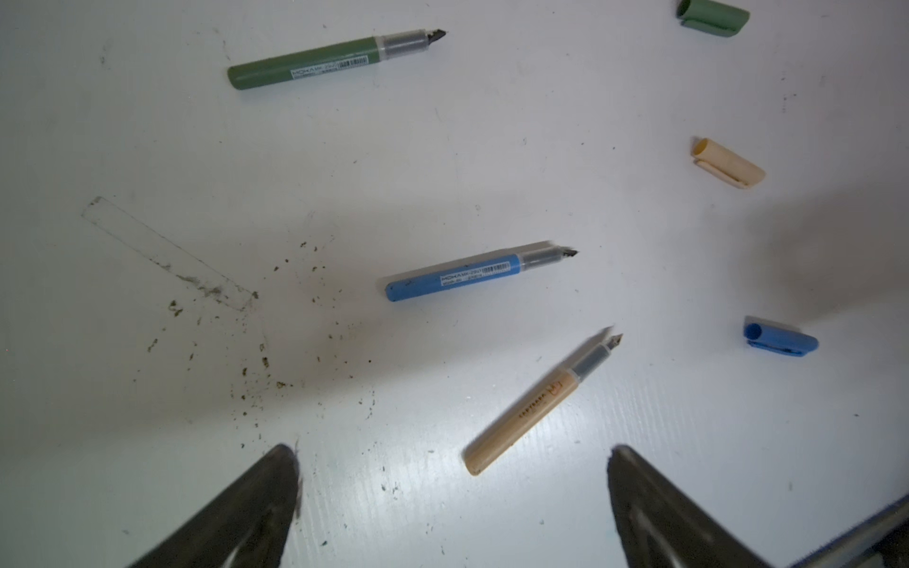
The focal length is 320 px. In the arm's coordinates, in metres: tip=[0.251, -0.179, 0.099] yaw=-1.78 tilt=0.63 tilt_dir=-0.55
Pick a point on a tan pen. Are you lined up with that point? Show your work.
Tan pen: at (560, 383)
Where the gripper would land if lowered straight down: (412, 398)
Offset right in the picture ≈ 0.089 m
Offset up in the picture ≈ 0.006 m
Picture right, in the arm's axes = (cos(yaw), sin(yaw)) = (cos(-1.78), sin(-1.78)) = (-0.208, -0.978)
Picture up, in the arm's axes = (-sin(yaw), cos(yaw)) = (0.978, -0.208)
Move = offset right × picture right + offset up × picture up = 0.089 × (-0.208, -0.978) + 0.006 × (0.978, -0.208) = (-0.013, -0.088) m
Goal = tip + move = (0.251, -0.179) + (-0.013, -0.088) = (0.238, -0.267) m
Distance to move = √((-0.013)² + (-0.088)²) = 0.089 m
Lined up (within 0.02 m)? 0.089 ≥ 0.02, so no
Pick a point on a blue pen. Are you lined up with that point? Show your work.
Blue pen: at (414, 287)
Where the gripper would land if lowered straight down: (412, 398)
Offset right in the picture ≈ -0.001 m
Offset up in the picture ≈ 0.058 m
Picture right, in the arm's axes = (cos(yaw), sin(yaw)) = (cos(-1.78), sin(-1.78)) = (-0.208, -0.978)
Picture up, in the arm's axes = (-sin(yaw), cos(yaw)) = (0.978, -0.208)
Move = offset right × picture right + offset up × picture up = -0.001 × (-0.208, -0.978) + 0.058 × (0.978, -0.208) = (0.057, -0.011) m
Goal = tip + move = (0.251, -0.179) + (0.057, -0.011) = (0.308, -0.190) m
Distance to move = √(0.057² + (-0.011)²) = 0.058 m
Lined up (within 0.02 m)? 0.058 ≥ 0.02, so no
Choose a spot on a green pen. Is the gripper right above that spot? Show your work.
Green pen: at (370, 50)
Where the gripper would land if lowered straight down: (412, 398)
Offset right in the picture ≈ -0.029 m
Offset up in the picture ≈ 0.183 m
Picture right, in the arm's axes = (cos(yaw), sin(yaw)) = (cos(-1.78), sin(-1.78)) = (-0.208, -0.978)
Picture up, in the arm's axes = (-sin(yaw), cos(yaw)) = (0.978, -0.208)
Move = offset right × picture right + offset up × picture up = -0.029 × (-0.208, -0.978) + 0.183 × (0.978, -0.208) = (0.185, -0.010) m
Goal = tip + move = (0.251, -0.179) + (0.185, -0.010) = (0.436, -0.189) m
Distance to move = √(0.185² + (-0.010)²) = 0.185 m
Lined up (within 0.02 m)? 0.185 ≥ 0.02, so no
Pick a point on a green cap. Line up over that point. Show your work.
Green cap: at (730, 20)
Where the gripper would land if lowered straight down: (412, 398)
Offset right in the picture ≈ 0.235 m
Offset up in the picture ≈ 0.253 m
Picture right, in the arm's axes = (cos(yaw), sin(yaw)) = (cos(-1.78), sin(-1.78)) = (-0.208, -0.978)
Picture up, in the arm's axes = (-sin(yaw), cos(yaw)) = (0.978, -0.208)
Move = offset right × picture right + offset up × picture up = 0.235 × (-0.208, -0.978) + 0.253 × (0.978, -0.208) = (0.199, -0.282) m
Goal = tip + move = (0.251, -0.179) + (0.199, -0.282) = (0.450, -0.461) m
Distance to move = √(0.199² + (-0.282)²) = 0.345 m
Already lined up (within 0.02 m)? 0.345 ≥ 0.02, so no
